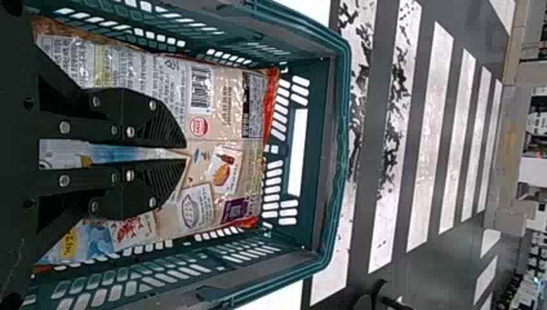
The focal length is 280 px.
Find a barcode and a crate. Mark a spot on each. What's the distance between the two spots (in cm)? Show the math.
Barcode: at (201, 82), depth ≈ 22.6 cm
Crate: at (209, 270), depth ≈ 21.4 cm
Gap across the image ≈ 14.8 cm
Depth gap = 22.6 − 21.4 = 1.2 cm
Straight-line distance = √(gap across the image² + depth gap²) = √(14.8² + 1.2²) = 14.8 cm
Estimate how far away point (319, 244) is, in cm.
26.0
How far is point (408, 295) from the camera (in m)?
2.96
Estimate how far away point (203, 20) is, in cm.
18.5
